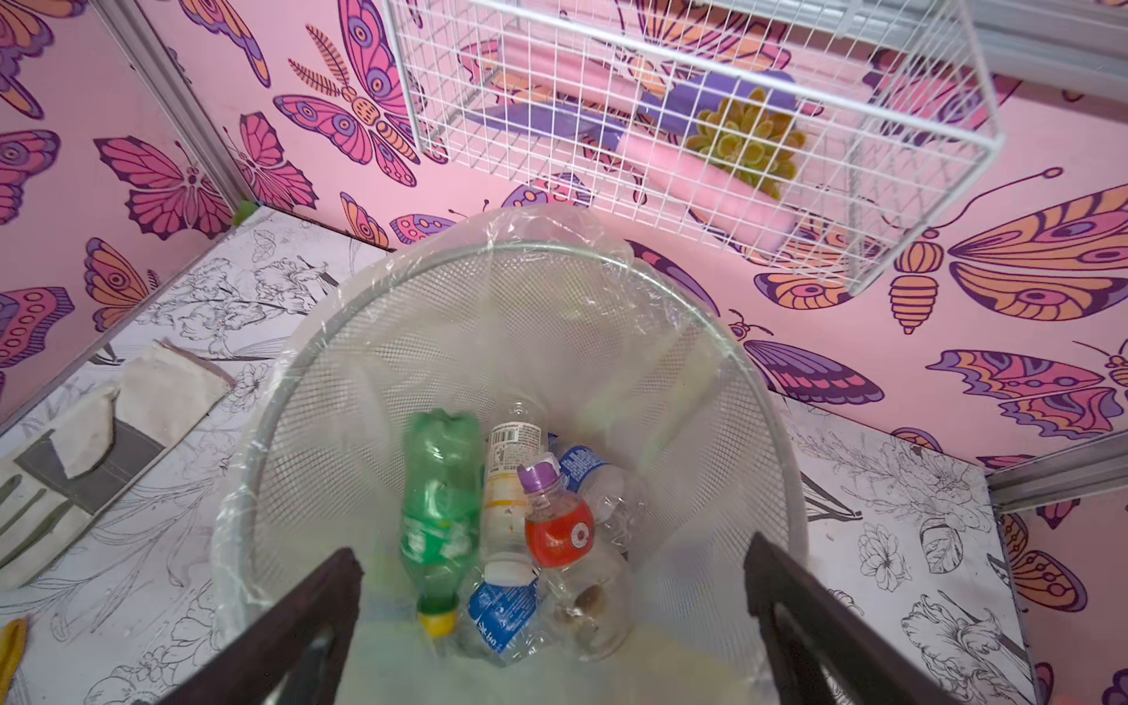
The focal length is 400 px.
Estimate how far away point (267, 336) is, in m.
0.534
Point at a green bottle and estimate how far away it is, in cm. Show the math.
Pixel: (444, 444)
Edge pixels: (401, 522), (478, 524)
Span in the image = √((478 - 401)² + (524 - 522)²) = 77 px
Actual span ≈ 5.9 cm
Depth = focal length · actual span / span in the image = 400 · 5.9 / 77 = 30.6 cm
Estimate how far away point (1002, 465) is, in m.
0.507
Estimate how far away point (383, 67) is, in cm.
42.4
